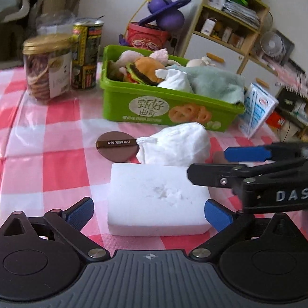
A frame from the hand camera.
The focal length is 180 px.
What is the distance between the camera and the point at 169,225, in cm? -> It's 14.7 cm away.
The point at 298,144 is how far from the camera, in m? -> I'd estimate 0.143 m.
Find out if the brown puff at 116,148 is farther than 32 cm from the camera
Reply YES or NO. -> NO.
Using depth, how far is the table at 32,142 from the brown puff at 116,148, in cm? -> ~11.7 cm
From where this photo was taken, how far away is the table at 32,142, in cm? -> Maybe 19.4 cm.
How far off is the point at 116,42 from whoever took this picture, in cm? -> It's about 109.5 cm away.
